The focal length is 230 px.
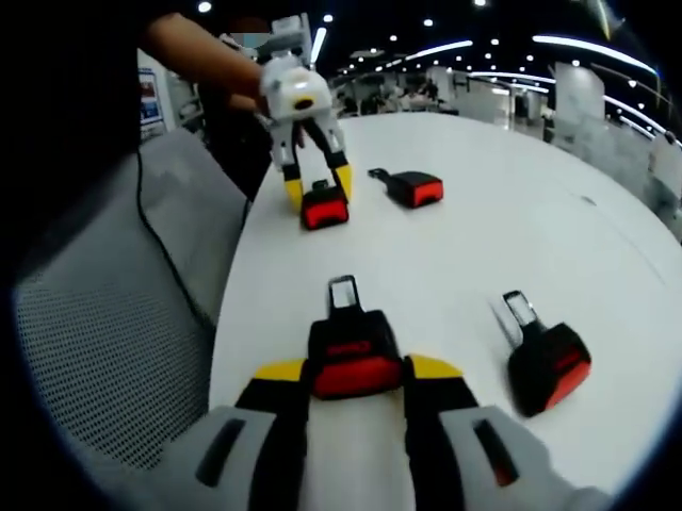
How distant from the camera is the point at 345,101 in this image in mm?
4258

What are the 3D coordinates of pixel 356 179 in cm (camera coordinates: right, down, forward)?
(1.3, -13.5, 36.1)

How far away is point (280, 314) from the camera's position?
16.7 centimetres

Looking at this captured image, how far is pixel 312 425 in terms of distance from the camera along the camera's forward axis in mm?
100

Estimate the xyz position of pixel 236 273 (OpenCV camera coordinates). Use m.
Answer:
(-0.119, 0.014, 0.215)

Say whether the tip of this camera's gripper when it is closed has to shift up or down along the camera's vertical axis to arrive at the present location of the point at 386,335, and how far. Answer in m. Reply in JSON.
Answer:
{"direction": "up", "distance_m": 0.020}

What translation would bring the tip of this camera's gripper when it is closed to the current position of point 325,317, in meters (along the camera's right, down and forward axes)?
(-0.021, -0.019, 0.034)

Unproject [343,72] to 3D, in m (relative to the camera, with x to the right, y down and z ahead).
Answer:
(-0.124, -4.692, 4.186)

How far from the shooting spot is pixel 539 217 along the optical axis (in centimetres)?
21.9

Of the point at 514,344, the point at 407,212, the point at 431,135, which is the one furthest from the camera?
the point at 431,135

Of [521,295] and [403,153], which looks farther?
[403,153]

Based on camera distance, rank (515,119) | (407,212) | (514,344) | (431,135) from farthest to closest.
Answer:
(515,119), (431,135), (407,212), (514,344)

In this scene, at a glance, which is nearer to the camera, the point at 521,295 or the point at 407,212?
the point at 521,295

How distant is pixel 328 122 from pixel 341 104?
17.183 feet

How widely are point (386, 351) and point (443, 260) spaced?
11.4 centimetres

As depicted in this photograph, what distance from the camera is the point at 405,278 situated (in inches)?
7.02

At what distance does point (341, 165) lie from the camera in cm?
26.9

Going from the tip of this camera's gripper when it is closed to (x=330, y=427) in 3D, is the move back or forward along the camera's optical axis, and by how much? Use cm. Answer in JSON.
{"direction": "back", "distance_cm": 2.7}

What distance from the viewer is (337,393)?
10.3 centimetres

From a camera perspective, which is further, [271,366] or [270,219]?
[270,219]

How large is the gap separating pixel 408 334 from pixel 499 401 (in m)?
0.077

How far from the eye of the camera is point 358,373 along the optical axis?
101 mm

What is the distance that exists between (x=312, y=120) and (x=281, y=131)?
1.71 inches

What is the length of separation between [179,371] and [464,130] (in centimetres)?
101.6

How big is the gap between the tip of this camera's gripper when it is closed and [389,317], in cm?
4.2

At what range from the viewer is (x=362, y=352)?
0.350 feet

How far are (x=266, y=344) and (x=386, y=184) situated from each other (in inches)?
9.96
